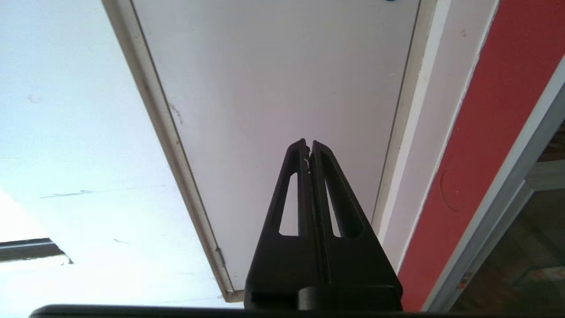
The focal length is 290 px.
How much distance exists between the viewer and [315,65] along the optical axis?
58.8 centimetres

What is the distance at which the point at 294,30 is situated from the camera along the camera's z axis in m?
0.547

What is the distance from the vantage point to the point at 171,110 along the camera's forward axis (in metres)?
0.625

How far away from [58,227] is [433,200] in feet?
3.313

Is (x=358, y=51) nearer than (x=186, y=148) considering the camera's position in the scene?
Yes

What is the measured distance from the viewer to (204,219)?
85.2 cm

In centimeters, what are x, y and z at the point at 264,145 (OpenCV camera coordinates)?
(-4.6, -4.1, 70.0)

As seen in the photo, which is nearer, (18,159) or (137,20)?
(137,20)

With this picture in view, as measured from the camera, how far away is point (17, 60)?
0.503 metres

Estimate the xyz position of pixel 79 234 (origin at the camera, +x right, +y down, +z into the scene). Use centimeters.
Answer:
(-56.9, 20.1, 79.5)

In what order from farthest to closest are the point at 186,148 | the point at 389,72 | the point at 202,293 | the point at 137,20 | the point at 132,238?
the point at 202,293, the point at 132,238, the point at 186,148, the point at 389,72, the point at 137,20

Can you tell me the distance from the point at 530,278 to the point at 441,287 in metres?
0.256

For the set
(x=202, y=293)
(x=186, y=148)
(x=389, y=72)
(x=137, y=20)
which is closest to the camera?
(x=137, y=20)

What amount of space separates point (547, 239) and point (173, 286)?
1.084 m

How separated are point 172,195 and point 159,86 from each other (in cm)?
28.4

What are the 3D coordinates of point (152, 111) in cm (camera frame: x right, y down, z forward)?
(-27.6, -10.7, 60.5)

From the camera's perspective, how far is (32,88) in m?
0.536

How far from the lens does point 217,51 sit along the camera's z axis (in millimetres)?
558

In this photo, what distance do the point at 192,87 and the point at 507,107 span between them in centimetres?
59.3

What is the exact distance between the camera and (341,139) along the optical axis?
27.84 inches

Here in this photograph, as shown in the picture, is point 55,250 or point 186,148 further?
point 55,250

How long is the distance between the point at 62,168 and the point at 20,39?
0.934 feet

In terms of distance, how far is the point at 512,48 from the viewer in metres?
0.479
